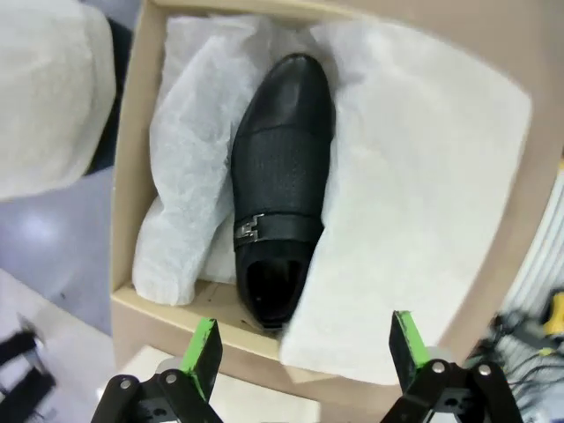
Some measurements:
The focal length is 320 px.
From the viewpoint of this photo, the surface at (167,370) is 10 centimetres away.
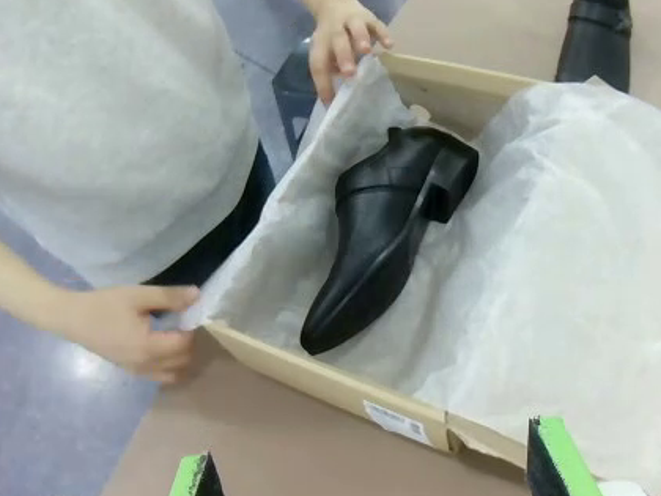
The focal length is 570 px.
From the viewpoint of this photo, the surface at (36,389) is 177 centimetres away.
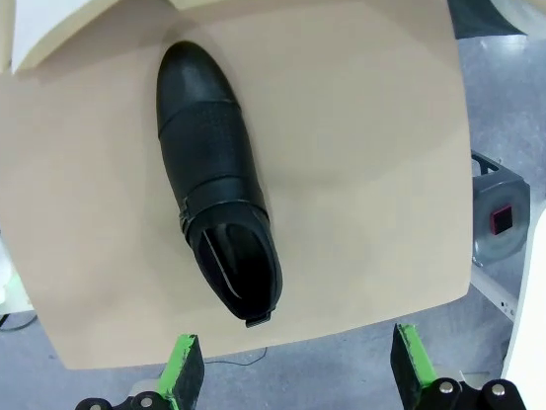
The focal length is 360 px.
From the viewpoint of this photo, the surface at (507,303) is 62 centimetres away.
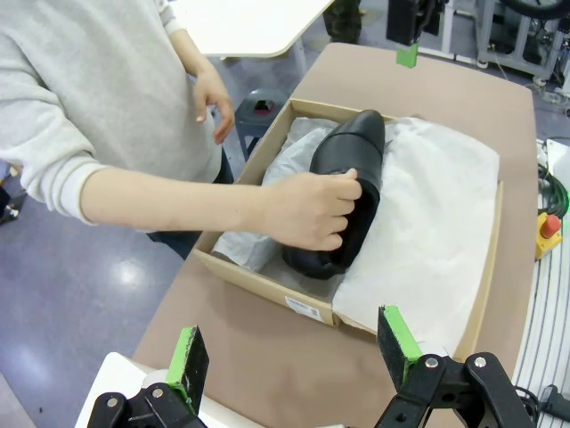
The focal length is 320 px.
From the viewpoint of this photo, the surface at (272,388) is 45 centimetres away.
